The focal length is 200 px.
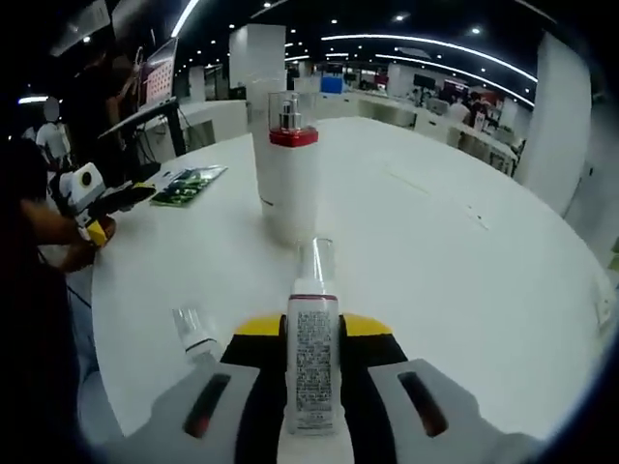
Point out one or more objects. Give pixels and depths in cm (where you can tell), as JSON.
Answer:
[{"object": "white tabletop", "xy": [464, 280], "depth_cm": 20.1}, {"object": "clear cap", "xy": [316, 261]}]

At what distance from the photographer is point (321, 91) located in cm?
261.5

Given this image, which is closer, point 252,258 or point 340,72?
point 252,258

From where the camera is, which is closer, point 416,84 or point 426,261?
point 426,261

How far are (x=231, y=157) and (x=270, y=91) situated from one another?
34.7 cm

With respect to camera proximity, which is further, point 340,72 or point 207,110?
point 340,72

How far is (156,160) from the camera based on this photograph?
1.36m

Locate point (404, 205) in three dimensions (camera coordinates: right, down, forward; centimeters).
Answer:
(15.5, -3.7, 32.2)

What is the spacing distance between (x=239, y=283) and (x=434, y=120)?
7.780 ft

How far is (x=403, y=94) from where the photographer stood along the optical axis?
13.653ft

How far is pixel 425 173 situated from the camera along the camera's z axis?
437 mm

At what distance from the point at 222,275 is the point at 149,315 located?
10.4 centimetres

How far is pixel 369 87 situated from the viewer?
431.8 centimetres

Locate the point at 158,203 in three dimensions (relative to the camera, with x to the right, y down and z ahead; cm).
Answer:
(-29.9, -4.6, 30.9)

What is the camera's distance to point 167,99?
447mm

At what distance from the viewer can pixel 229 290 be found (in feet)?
0.63

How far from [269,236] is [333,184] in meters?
0.17

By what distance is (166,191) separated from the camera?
1.104 feet
